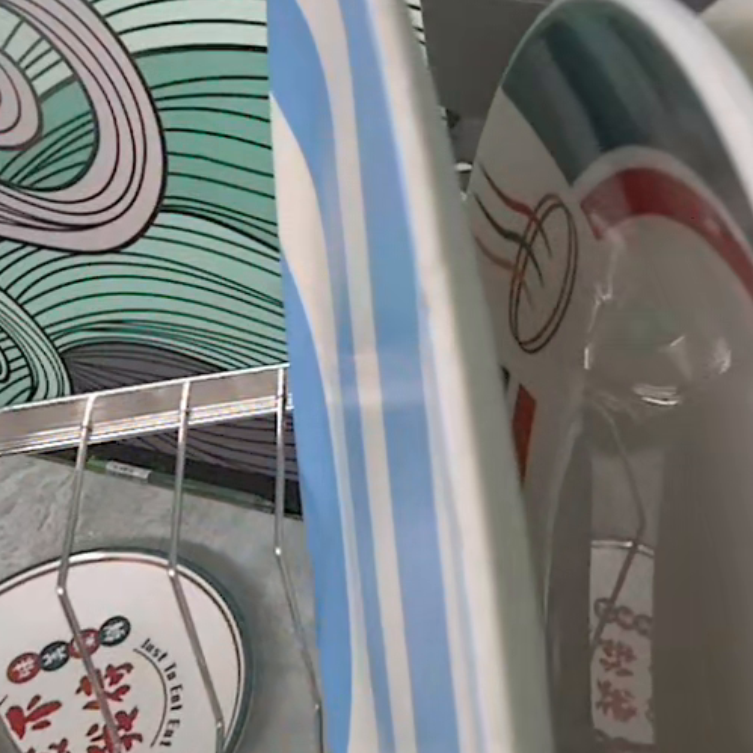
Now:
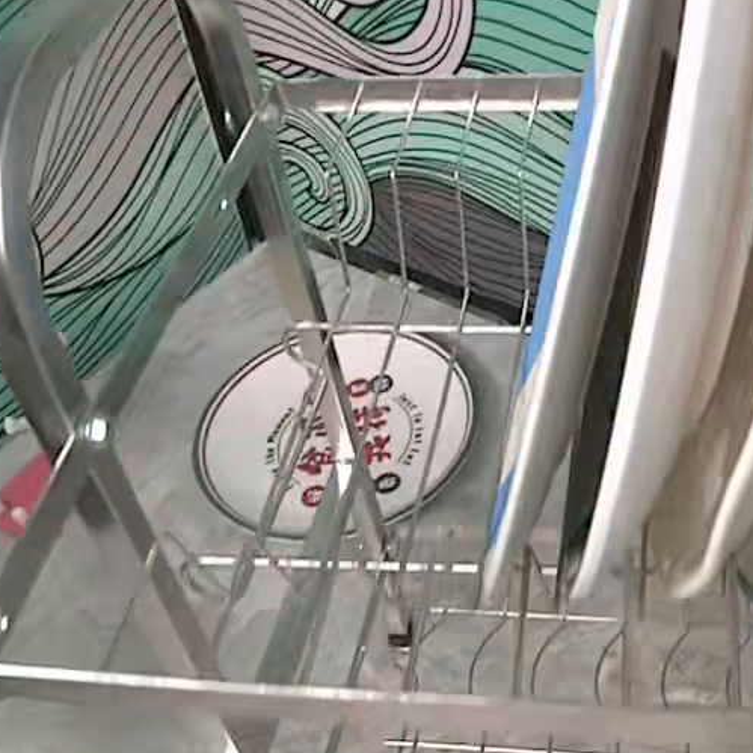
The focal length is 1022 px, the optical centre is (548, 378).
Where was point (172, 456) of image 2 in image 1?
out of view
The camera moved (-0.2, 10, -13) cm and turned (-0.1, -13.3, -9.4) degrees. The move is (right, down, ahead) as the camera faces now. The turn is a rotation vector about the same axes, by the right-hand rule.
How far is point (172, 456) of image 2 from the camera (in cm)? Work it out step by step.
In image 1: out of view, so can't triangulate
Estimated depth ≈ 73.4 cm
